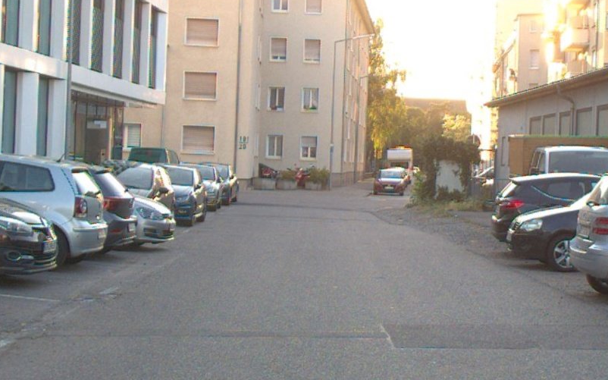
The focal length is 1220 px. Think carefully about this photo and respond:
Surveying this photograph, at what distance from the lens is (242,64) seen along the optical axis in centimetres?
6576

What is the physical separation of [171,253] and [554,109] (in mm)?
19869

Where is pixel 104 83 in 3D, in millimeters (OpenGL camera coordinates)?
(-6269, 3227, -38888)

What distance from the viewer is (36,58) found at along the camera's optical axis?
31940 mm

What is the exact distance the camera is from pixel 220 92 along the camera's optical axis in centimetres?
6579

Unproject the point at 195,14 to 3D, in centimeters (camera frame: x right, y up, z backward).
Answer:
(-581, 894, -6575)

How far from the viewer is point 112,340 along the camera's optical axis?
10.9m

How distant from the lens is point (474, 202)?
135ft

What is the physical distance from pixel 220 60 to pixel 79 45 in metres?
28.9

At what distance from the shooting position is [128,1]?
139 ft

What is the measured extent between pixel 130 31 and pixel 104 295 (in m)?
28.7

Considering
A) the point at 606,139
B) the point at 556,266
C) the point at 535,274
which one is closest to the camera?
the point at 535,274

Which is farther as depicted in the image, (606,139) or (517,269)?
(606,139)

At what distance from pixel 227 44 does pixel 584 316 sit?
54180mm

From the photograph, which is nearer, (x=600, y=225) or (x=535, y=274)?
(x=600, y=225)

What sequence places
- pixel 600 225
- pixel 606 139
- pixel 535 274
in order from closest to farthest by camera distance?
pixel 600 225 → pixel 535 274 → pixel 606 139

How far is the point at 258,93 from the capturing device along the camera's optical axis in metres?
73.6

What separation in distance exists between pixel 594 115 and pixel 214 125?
1392 inches

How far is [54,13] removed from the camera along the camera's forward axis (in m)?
34.4

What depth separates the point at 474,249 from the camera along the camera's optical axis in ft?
76.4

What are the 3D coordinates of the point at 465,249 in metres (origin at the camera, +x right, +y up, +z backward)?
(3.09, -1.07, -23.26)

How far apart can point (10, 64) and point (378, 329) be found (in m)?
20.4
